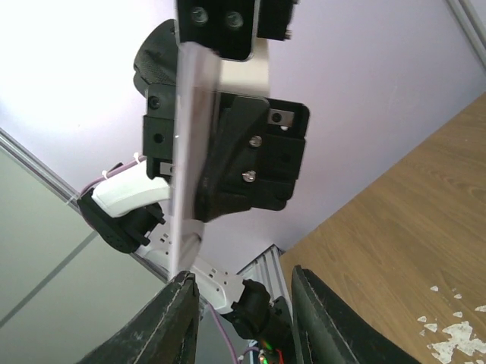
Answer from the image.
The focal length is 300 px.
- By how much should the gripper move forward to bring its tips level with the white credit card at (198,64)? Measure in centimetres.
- 1.8 centimetres
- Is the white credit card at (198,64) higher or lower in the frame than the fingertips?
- Higher
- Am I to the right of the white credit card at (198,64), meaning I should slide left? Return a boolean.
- True
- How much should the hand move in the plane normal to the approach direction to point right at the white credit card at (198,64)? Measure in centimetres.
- Left 1.3 centimetres, then up 6.5 centimetres
